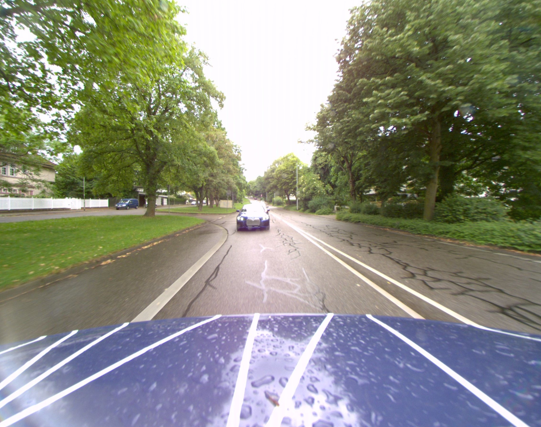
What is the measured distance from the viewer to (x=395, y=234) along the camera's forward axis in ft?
40.0

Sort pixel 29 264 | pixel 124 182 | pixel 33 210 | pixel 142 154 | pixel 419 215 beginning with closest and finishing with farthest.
pixel 29 264 → pixel 419 215 → pixel 142 154 → pixel 124 182 → pixel 33 210

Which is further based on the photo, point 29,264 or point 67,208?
point 67,208

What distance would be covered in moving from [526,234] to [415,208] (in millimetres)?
5554

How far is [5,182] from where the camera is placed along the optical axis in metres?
21.3

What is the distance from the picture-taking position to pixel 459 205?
32.9 ft

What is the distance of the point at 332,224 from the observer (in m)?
15.7

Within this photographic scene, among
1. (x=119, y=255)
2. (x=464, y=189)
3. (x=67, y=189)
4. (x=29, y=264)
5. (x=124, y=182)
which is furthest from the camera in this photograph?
(x=67, y=189)

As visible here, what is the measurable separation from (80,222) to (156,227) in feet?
14.8

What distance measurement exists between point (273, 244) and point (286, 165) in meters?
34.4

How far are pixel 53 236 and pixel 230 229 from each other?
8.24 m

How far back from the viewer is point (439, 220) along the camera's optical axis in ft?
34.8

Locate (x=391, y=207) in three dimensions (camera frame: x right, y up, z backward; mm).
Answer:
(7563, 398, -14301)

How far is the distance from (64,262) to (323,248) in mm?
7661

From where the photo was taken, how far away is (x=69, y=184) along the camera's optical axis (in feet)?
96.9

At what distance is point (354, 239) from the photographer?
9.63m

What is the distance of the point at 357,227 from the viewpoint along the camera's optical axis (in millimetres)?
14607

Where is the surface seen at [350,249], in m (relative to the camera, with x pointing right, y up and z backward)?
(2.75, -1.23, -7.89)

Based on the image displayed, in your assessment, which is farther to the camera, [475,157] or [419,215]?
[475,157]

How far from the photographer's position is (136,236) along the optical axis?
378 inches

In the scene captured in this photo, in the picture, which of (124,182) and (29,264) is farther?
(124,182)

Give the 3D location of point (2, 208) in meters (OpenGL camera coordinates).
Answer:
(-25.92, 0.45, -19.45)

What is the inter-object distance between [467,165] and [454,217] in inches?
525
